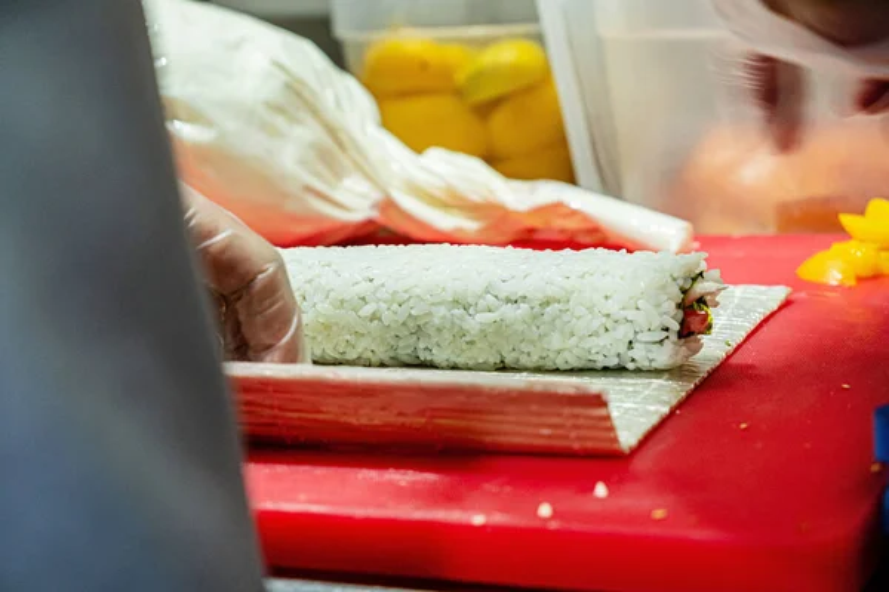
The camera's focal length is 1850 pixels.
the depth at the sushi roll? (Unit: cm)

75.1 centimeters

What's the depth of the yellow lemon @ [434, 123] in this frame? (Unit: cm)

113.4 centimeters

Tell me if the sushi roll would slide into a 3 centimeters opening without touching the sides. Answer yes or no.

No

